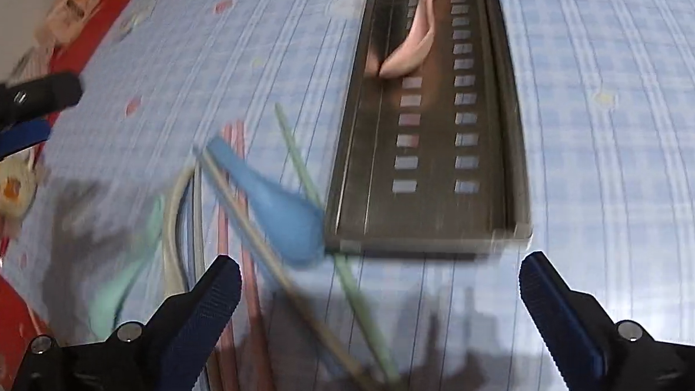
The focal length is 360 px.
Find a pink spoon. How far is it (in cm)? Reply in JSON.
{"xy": [410, 54], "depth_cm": 23.8}
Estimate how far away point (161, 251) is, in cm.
23.7
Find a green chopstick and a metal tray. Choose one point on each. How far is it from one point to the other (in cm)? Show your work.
Green chopstick: pixel (378, 346), depth ≈ 17.2 cm
Metal tray: pixel (430, 168), depth ≈ 21.8 cm
Difference in the image plane ≈ 9.8 cm
Depth difference = 21.8 − 17.2 = 4.6 cm
Straight-line distance = √(difference in the image plane² + depth difference²) = √(9.8² + 4.6²) = 10.8 cm
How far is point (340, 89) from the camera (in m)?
0.27
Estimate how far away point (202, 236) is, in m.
0.23
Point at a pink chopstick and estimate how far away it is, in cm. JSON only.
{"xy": [257, 327], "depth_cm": 19.2}
